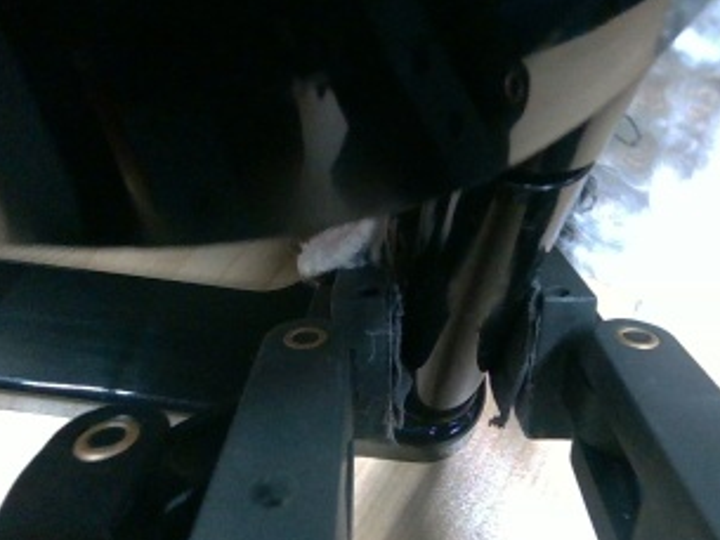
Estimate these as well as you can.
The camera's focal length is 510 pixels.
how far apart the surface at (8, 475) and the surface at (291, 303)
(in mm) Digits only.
63

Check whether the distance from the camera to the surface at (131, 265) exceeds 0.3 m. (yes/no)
no

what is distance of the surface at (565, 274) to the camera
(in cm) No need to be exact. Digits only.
8

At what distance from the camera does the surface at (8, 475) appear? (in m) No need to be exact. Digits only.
0.10

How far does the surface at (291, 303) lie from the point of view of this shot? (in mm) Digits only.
110

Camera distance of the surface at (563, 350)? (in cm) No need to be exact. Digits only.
8

